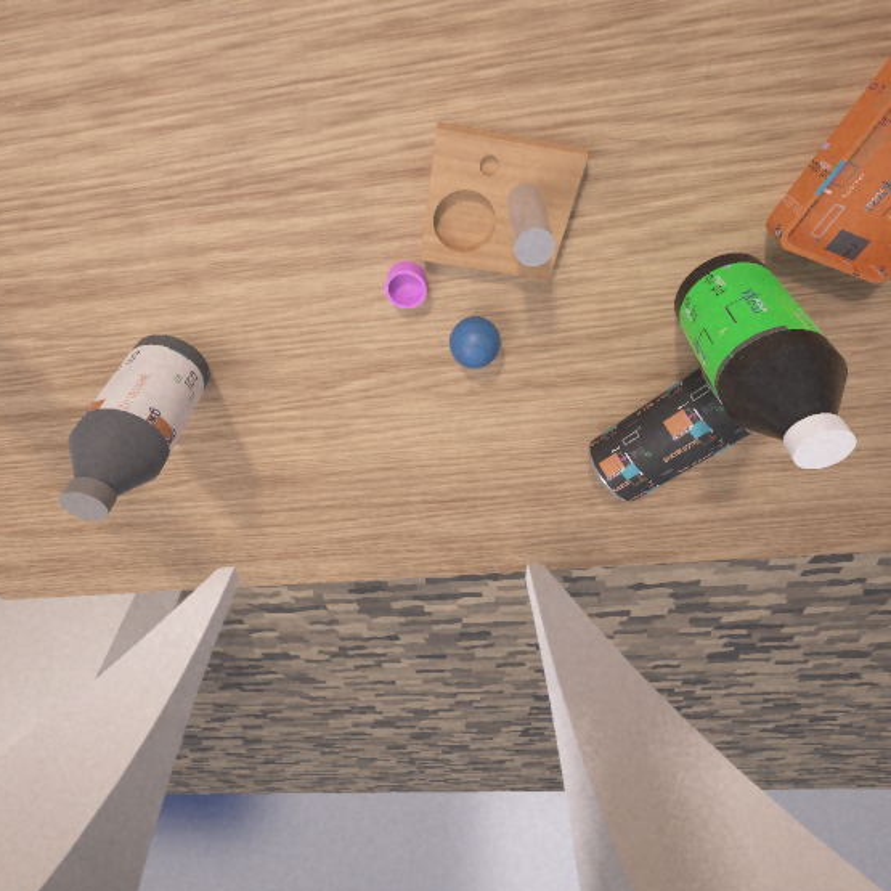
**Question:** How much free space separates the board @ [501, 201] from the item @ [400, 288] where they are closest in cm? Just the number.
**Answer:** 1.0

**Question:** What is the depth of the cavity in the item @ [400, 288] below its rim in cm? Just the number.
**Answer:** 1.2

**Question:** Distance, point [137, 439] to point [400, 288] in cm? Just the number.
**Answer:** 21.6

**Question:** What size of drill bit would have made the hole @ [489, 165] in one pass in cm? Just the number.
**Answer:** 1.2

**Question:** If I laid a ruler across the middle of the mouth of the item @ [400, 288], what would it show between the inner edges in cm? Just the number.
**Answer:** 2.5

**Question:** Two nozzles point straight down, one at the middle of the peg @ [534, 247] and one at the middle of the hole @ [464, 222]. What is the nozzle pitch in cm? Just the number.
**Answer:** 4.0

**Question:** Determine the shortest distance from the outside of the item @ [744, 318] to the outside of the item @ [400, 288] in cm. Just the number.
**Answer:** 18.8

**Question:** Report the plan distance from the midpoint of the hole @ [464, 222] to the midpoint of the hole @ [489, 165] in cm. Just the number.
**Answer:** 3.8

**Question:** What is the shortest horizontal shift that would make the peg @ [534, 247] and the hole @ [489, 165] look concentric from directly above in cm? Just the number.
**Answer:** 3.2

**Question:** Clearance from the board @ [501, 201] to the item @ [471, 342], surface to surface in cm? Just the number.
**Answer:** 3.7

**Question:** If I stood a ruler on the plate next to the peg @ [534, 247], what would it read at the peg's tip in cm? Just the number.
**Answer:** 6.7

